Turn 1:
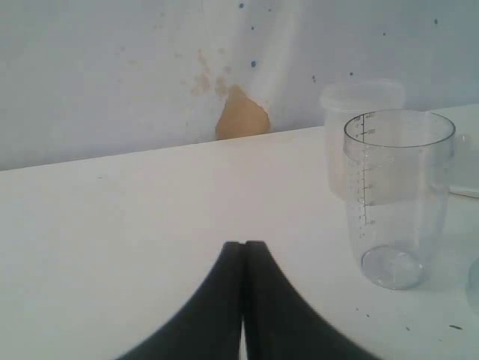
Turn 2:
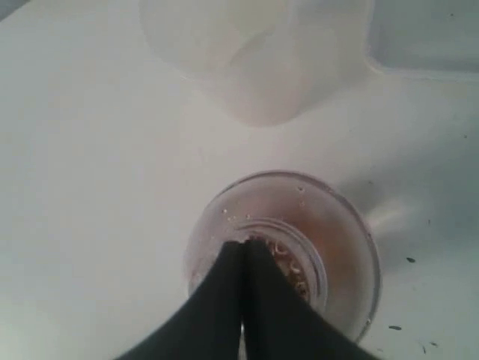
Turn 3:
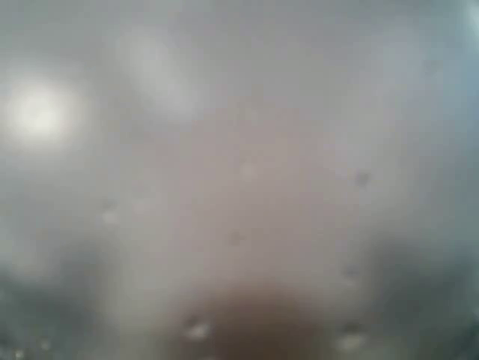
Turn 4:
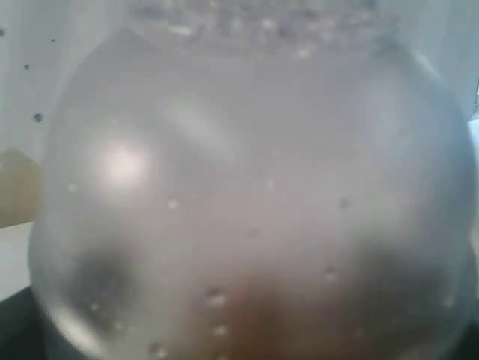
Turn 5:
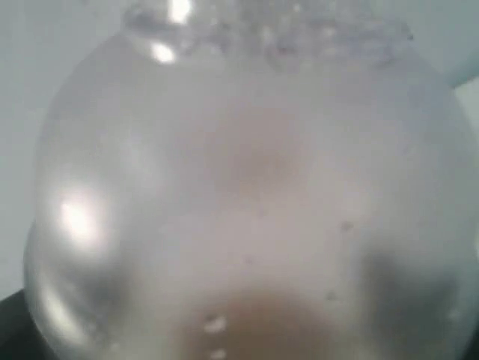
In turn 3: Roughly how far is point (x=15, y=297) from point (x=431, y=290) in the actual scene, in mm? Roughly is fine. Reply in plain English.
Roughly 86mm.
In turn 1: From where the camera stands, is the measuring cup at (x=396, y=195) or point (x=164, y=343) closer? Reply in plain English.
Point (x=164, y=343), by the look of it.
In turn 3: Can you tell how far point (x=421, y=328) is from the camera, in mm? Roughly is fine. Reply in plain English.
Depth: 78mm.
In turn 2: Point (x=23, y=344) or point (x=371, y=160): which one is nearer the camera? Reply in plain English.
The closer one is point (x=371, y=160).
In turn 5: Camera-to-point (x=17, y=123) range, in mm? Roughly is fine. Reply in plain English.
Looks like 405mm.
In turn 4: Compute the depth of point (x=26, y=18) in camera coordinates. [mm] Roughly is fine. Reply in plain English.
Close to 438mm.
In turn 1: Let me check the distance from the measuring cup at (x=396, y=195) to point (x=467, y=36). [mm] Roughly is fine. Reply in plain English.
539mm or so.
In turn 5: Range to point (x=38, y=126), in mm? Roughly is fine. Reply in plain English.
Around 409mm.
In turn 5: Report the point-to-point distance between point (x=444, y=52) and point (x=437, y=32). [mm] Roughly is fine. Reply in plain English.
Looks like 32mm.
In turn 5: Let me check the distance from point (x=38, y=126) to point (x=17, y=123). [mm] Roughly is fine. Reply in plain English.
Best guess: 20mm.
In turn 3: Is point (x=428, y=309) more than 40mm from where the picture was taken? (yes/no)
Yes.
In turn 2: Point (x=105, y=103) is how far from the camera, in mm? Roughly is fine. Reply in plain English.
Depth: 410mm.
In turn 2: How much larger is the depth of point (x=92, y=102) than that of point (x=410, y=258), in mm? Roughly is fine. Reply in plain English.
About 123mm.
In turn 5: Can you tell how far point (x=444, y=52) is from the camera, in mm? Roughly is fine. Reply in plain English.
Around 484mm.
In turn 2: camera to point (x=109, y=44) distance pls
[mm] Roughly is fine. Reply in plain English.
425mm or so.
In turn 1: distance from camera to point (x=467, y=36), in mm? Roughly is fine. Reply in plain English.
Depth: 667mm.
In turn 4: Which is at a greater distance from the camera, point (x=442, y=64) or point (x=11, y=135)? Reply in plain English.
Looks like point (x=442, y=64).
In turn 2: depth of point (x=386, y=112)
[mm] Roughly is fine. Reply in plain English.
319mm.
